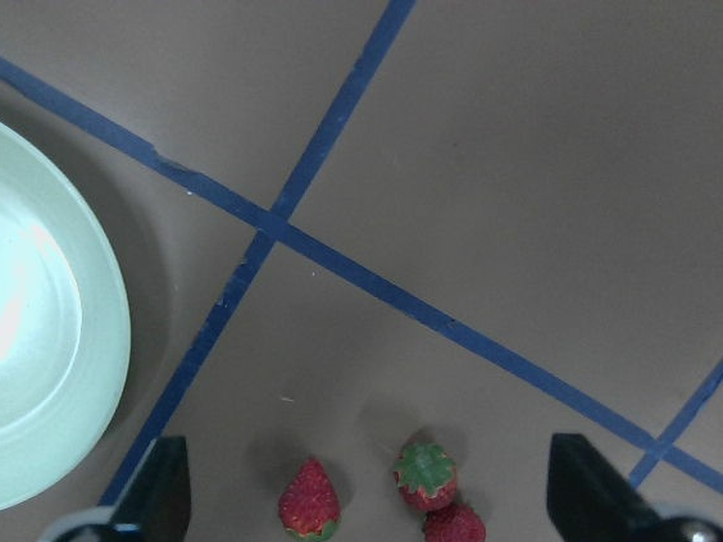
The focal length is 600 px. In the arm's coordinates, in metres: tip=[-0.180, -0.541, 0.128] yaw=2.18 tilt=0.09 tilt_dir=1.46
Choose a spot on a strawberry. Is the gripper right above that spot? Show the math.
Strawberry: at (308, 502)
Going straight down, the gripper lands at: (332, 311)
Offset right in the picture: about -0.016 m
Offset up in the picture: about -0.090 m
Picture right, in the arm's axes = (cos(yaw), sin(yaw)) = (cos(2.18), sin(2.18)) = (-0.572, 0.820)
Picture up, in the arm's axes = (-sin(yaw), cos(yaw)) = (-0.820, -0.572)
Move = offset right * picture right + offset up * picture up = -0.016 * (-0.572, 0.820) + (-0.090) * (-0.820, -0.572) = (0.083, 0.038) m
Target = tip + move = (-0.180, -0.541) + (0.083, 0.038) = (-0.097, -0.503) m
Distance to move = sqrt(0.083^2 + 0.038^2) = 0.091 m
Lined up (within 0.02 m)? 0.091 >= 0.02, so no
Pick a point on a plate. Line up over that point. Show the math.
Plate: at (18, 320)
Going straight down, the gripper lands at: (332, 311)
Offset right in the picture: about -0.146 m
Offset up in the picture: about 0.003 m
Picture right, in the arm's axes = (cos(yaw), sin(yaw)) = (cos(2.18), sin(2.18)) = (-0.572, 0.820)
Picture up, in the arm's axes = (-sin(yaw), cos(yaw)) = (-0.820, -0.572)
Move = offset right * picture right + offset up * picture up = -0.146 * (-0.572, 0.820) + 0.003 * (-0.820, -0.572) = (0.081, -0.121) m
Target = tip + move = (-0.180, -0.541) + (0.081, -0.121) = (-0.099, -0.662) m
Distance to move = sqrt(0.081^2 + (-0.121)^2) = 0.146 m
Lined up before the move (within 0.02 m)? 0.146 >= 0.02, so no
